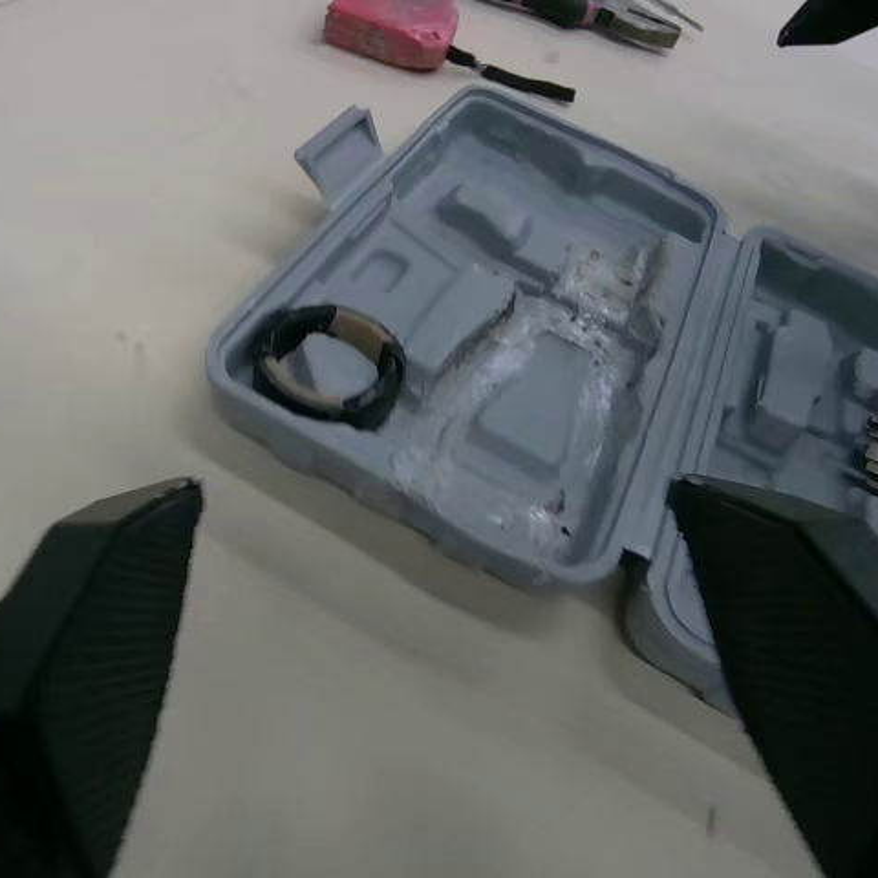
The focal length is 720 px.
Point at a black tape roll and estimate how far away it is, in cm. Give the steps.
Location: (284, 330)
Opposite edges: (251, 344), (402, 379)
Apparent span = sqrt((402 - 251)**2 + (379 - 344)**2) = 155 px
Real span ~ 4.3 cm
Depth = focal length * real span / apparent span = 720 * 4.3 / 155 = 20.0 cm
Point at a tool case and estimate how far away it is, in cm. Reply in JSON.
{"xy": [606, 346], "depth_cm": 24.1}
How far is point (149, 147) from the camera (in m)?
0.267
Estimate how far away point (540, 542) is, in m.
0.191
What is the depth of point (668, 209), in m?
0.289
